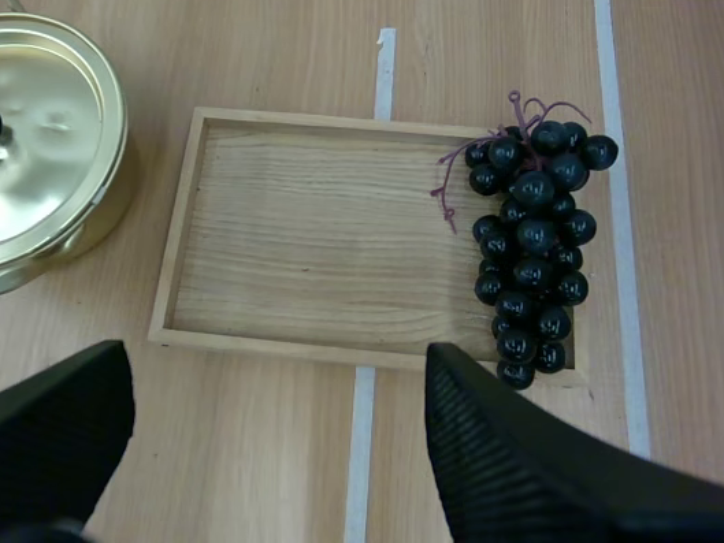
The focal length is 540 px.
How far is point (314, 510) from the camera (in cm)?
30.9
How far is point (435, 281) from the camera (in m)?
0.34
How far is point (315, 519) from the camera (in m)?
0.31
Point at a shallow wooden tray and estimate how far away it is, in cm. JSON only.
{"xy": [314, 249], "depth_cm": 34.9}
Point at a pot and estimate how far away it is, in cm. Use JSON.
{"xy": [15, 163], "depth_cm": 30.5}
